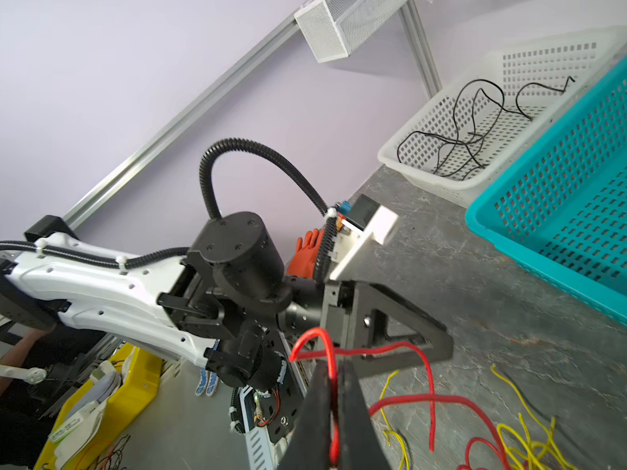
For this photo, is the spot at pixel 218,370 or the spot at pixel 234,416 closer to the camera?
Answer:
spot at pixel 218,370
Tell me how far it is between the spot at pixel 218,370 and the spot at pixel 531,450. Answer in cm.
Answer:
37.8
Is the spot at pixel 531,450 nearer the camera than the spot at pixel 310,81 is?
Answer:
yes
